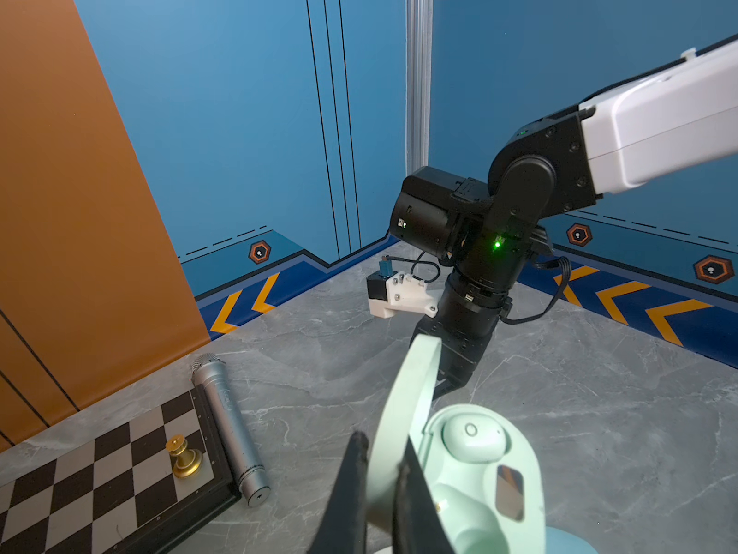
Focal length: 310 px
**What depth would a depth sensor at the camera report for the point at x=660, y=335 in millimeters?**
563mm

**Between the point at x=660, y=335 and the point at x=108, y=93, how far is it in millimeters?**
954mm

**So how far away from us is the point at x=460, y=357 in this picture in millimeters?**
289mm

